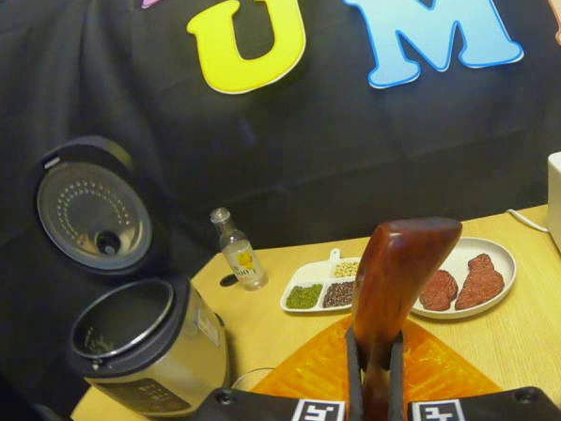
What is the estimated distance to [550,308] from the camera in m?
0.259

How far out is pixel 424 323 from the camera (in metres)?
0.367

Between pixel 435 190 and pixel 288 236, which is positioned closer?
pixel 435 190

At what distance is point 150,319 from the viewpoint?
0.340 m

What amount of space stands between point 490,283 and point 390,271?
39.3 centimetres

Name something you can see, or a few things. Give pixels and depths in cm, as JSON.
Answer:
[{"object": "small bottle", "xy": [239, 252], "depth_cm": 60.5}, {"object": "dark wooden spoon", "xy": [397, 283], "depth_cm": 8.8}, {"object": "open rice cooker", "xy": [147, 345], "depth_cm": 29.0}]

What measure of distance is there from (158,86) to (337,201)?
2.038 ft

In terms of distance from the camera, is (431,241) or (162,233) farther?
(162,233)

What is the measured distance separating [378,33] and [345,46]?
81mm

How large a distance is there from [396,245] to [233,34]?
754 millimetres

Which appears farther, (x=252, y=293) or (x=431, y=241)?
(x=252, y=293)

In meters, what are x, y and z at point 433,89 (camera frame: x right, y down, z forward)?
(0.309, -0.293, 0.526)

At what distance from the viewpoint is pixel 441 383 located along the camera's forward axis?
0.073m

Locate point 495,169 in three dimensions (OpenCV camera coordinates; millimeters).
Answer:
(474, -102, 540)

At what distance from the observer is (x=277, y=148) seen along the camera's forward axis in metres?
0.711

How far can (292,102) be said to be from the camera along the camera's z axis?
2.139 feet

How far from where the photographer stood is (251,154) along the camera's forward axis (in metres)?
0.741

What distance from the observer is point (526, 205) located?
53.7 cm
